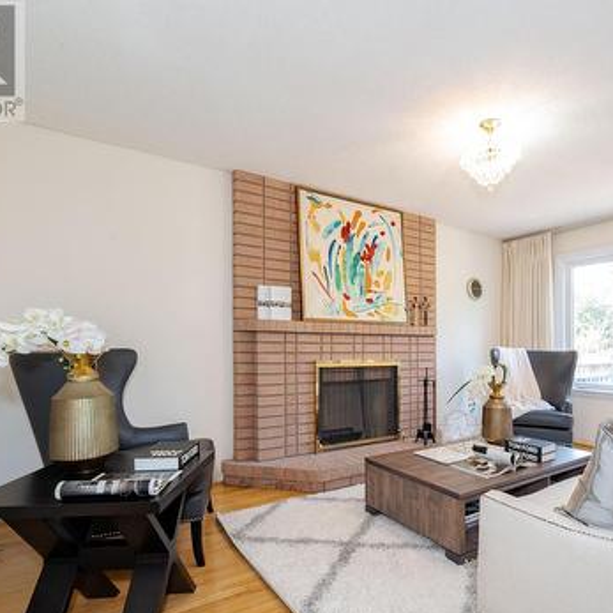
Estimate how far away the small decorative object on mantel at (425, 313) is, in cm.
421.9
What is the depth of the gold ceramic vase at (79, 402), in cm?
133.4
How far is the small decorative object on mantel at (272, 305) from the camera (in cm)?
323.0
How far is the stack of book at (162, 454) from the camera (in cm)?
144.0
